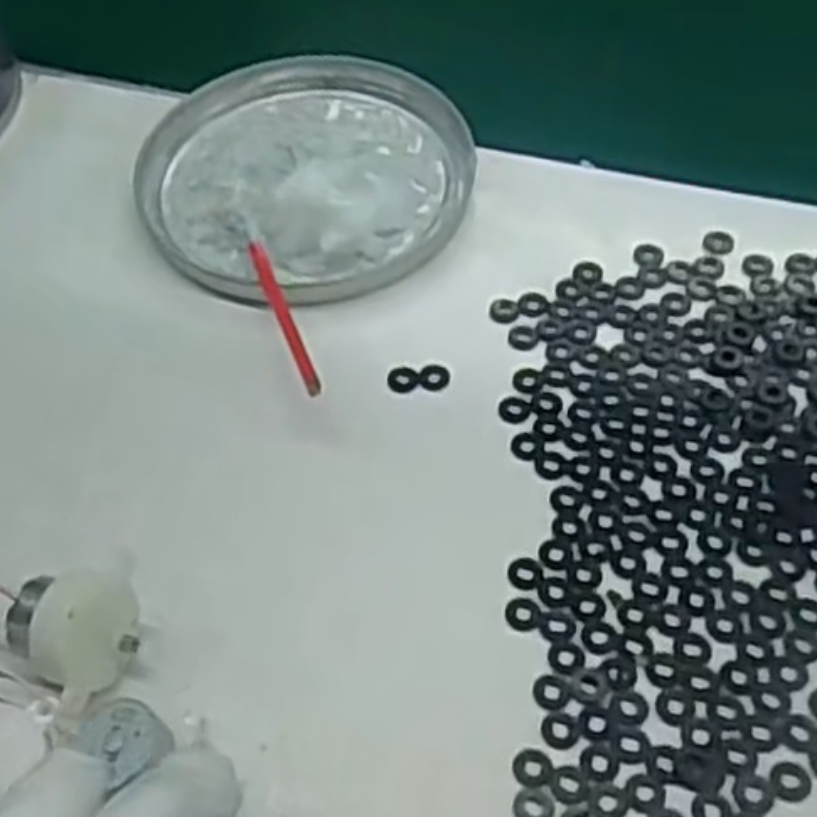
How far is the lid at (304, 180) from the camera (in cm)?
44.3
